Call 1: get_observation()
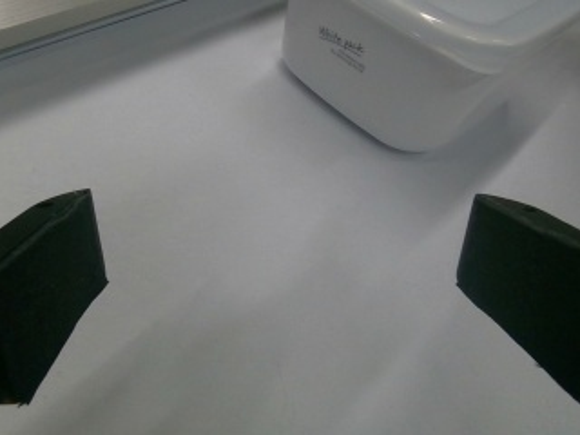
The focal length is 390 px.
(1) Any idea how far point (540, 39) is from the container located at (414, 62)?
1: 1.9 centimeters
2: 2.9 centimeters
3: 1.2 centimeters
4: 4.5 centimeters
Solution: 4
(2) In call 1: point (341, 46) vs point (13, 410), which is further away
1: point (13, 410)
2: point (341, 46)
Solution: 2
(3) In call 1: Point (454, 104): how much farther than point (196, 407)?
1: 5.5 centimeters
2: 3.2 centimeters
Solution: 1
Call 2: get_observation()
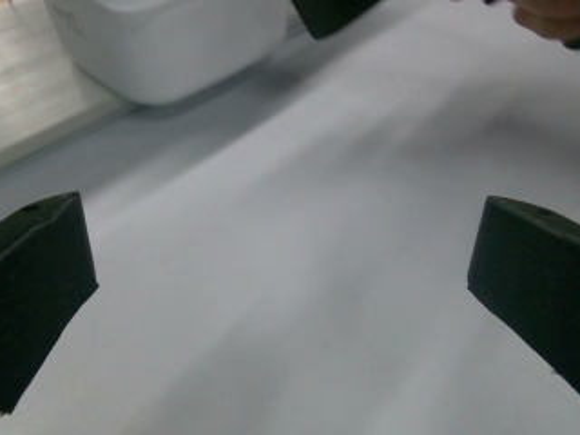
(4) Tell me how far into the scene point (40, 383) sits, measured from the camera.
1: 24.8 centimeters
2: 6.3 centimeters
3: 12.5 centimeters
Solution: 3
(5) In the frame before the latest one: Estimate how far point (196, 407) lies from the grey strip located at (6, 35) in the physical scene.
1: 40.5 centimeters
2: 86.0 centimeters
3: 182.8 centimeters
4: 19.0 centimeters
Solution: 4
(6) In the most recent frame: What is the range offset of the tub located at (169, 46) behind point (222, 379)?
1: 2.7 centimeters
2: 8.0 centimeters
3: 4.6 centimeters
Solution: 3
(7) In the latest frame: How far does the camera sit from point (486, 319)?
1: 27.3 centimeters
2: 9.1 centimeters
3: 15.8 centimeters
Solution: 3
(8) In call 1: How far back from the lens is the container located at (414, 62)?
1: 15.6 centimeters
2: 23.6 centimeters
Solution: 1
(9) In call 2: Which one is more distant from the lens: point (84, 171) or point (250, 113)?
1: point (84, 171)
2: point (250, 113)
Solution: 2
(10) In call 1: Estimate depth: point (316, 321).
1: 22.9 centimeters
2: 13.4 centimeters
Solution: 2
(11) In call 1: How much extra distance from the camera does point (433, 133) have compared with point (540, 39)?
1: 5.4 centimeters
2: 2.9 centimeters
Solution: 2
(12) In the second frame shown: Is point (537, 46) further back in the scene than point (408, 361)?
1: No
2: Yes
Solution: 2
